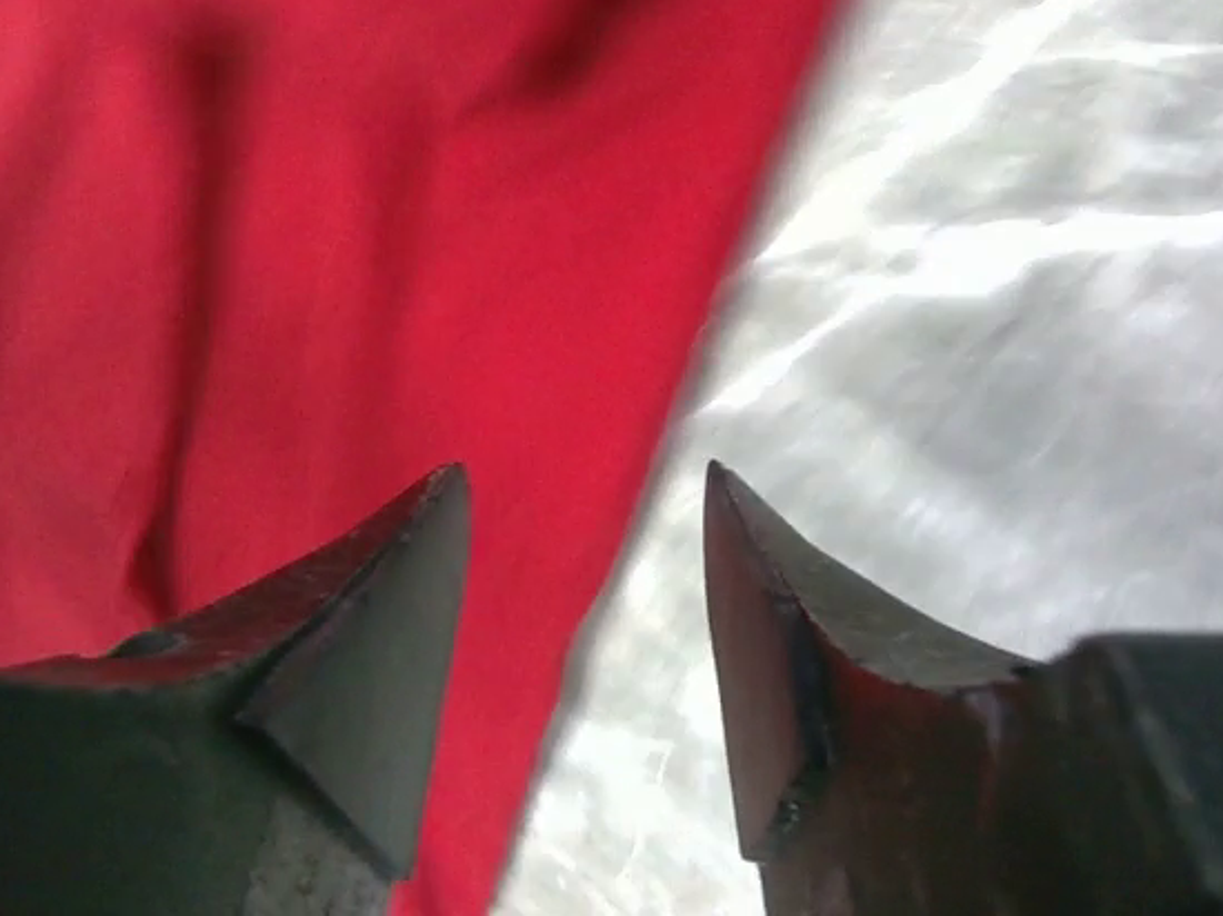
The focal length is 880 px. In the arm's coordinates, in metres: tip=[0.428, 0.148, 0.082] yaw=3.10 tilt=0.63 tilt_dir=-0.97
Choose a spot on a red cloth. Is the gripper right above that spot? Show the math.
Red cloth: pixel (356, 158)
Going straight down, the gripper lands at: (701, 366)
Error right in the picture: about -0.087 m
Error up in the picture: about 0.043 m
Picture right, in the arm's axes = (cos(yaw), sin(yaw)) = (cos(3.10), sin(3.10)) = (-0.999, 0.042)
Picture up, in the arm's axes = (-sin(yaw), cos(yaw)) = (-0.042, -0.999)
Move = error right * picture right + error up * picture up = -0.087 * (-0.999, 0.042) + 0.043 * (-0.042, -0.999) = (0.085, -0.047) m
Goal = tip + move = (0.428, 0.148) + (0.085, -0.047) = (0.513, 0.101) m
Distance to move = sqrt(0.085^2 + (-0.047)^2) = 0.097 m
Lined up (within 0.02 m)? 0.097 >= 0.02, so no
